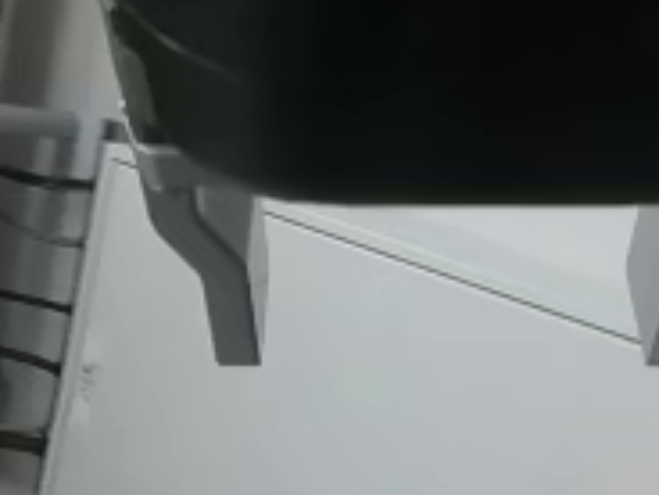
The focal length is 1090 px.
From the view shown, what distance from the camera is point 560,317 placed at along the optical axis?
123.9 centimetres

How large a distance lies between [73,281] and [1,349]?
0.658 ft

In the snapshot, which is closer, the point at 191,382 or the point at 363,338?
the point at 363,338

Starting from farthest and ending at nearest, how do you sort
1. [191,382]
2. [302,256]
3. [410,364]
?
[191,382]
[302,256]
[410,364]

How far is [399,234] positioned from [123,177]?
45.5 centimetres

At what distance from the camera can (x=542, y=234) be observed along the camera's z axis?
141.9 centimetres

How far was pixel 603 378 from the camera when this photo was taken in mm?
1209

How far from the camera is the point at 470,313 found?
1300 millimetres

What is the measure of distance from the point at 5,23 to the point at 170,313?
642mm

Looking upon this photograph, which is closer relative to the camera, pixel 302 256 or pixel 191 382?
pixel 302 256

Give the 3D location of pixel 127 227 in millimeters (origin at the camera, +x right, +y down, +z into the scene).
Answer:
(-295, -28, 1607)

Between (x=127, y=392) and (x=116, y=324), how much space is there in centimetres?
10.2

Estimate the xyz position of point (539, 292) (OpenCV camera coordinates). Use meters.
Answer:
(0.245, 0.052, 1.261)

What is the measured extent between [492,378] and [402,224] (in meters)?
0.247

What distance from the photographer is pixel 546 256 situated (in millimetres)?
1383

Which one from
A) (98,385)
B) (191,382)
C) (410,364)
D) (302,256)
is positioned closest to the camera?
(410,364)

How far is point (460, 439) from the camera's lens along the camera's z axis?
1.311 m

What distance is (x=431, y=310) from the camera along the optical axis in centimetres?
133.1

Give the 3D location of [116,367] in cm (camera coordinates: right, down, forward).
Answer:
(-31.6, 17.9, 162.6)

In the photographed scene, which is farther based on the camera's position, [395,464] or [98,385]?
[98,385]

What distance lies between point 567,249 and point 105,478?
772mm

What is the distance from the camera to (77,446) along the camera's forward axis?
66.07 inches

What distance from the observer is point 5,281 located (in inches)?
79.02
